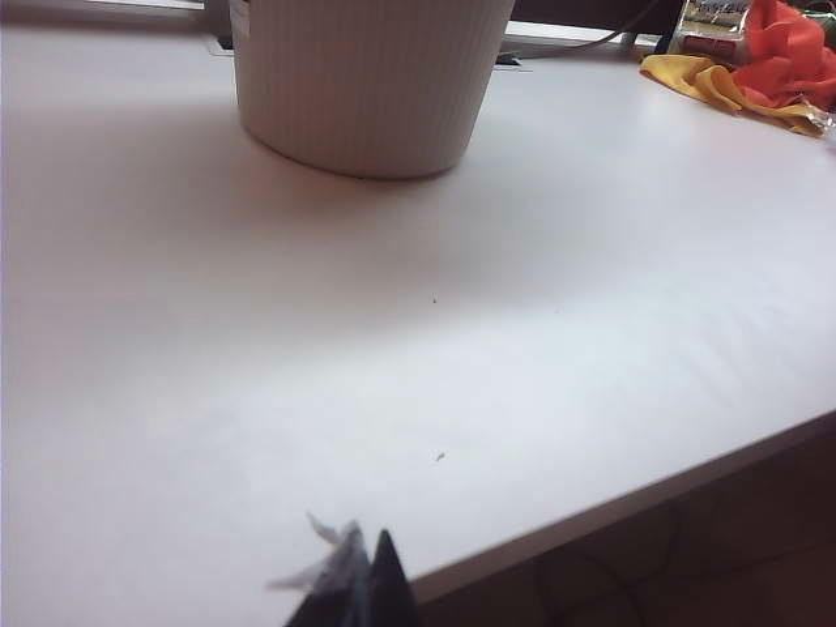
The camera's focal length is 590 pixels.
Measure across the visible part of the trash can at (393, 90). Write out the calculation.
Actual size ~ 18.5 cm
Edges: (237, 90), (485, 90)
Size in the image = 485 - 237 = 248 px
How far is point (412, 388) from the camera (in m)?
0.284
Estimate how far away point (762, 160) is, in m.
0.656
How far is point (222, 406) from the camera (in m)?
0.254
